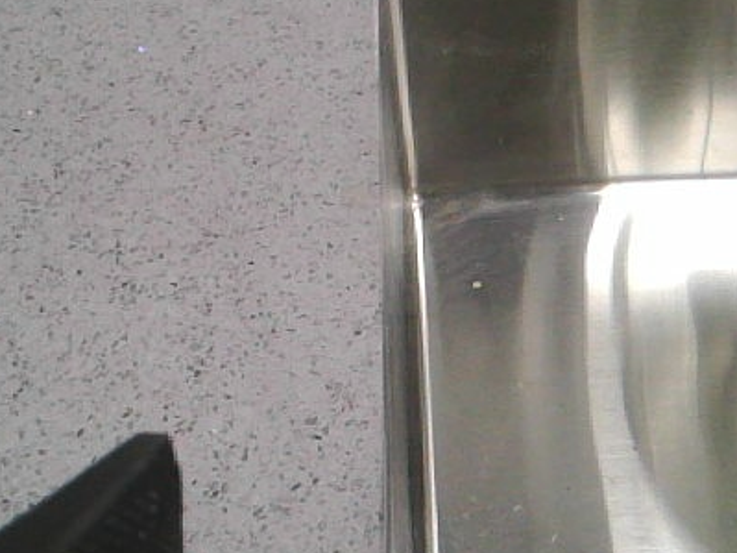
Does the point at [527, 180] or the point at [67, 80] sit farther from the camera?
The point at [527, 180]
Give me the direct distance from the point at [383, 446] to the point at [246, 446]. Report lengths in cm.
About 4.3 cm
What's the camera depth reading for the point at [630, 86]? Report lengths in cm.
About 53.0 cm
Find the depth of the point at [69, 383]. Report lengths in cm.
About 31.0 cm
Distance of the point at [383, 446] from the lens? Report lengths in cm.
About 29.4 cm
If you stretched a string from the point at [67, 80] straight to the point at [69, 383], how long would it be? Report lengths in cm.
About 14.4 cm
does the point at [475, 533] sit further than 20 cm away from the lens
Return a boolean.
True
